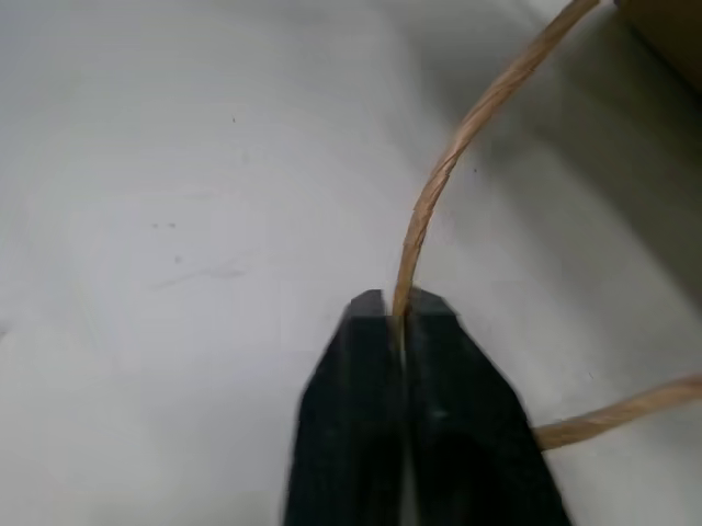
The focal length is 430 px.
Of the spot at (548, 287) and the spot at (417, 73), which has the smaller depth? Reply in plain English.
Of the spot at (548, 287) and the spot at (417, 73), the shallower in depth is the spot at (548, 287).
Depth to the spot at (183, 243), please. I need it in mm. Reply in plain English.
Seen from the camera, the spot at (183, 243) lies at a depth of 110 millimetres.
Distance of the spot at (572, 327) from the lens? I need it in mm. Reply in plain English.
From the viewpoint of this photo, the spot at (572, 327) is 106 millimetres away.
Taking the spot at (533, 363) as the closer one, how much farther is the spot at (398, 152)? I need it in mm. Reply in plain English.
Behind the spot at (533, 363), at a greater camera distance, sits the spot at (398, 152), by 25 millimetres.
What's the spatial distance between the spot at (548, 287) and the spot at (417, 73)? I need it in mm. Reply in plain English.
distance from the spot at (548, 287) to the spot at (417, 73) is roughly 80 millimetres
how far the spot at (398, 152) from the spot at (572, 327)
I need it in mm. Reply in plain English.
Measured point to point, the spot at (398, 152) and the spot at (572, 327) are 66 millimetres apart.
